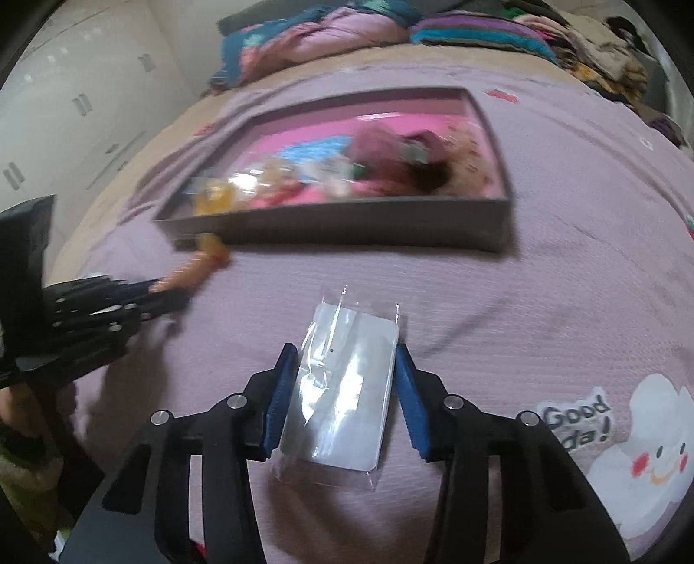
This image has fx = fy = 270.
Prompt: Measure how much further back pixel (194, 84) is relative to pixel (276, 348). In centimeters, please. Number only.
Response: 169.9

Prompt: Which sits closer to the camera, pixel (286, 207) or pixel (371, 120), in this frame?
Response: pixel (286, 207)

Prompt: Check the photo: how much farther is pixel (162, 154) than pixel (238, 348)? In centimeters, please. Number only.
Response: 47.2

